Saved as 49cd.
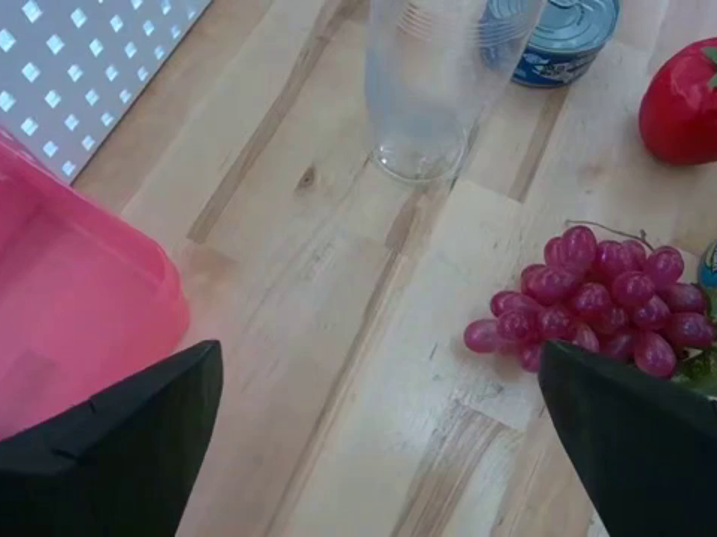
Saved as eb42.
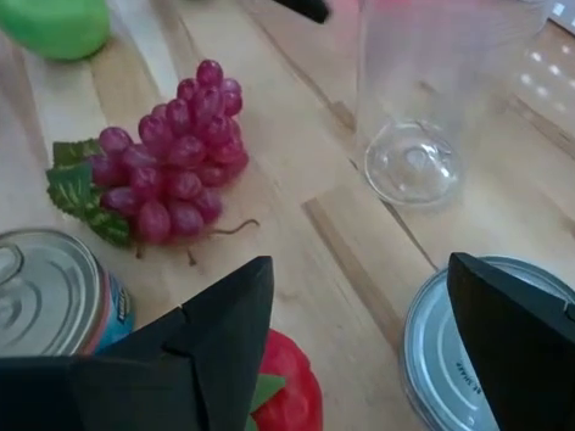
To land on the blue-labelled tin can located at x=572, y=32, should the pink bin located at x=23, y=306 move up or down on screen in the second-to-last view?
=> up
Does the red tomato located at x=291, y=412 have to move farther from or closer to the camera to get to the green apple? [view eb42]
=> farther
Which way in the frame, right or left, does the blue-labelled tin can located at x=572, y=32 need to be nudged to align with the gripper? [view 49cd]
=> left
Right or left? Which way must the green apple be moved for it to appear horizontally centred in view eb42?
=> right
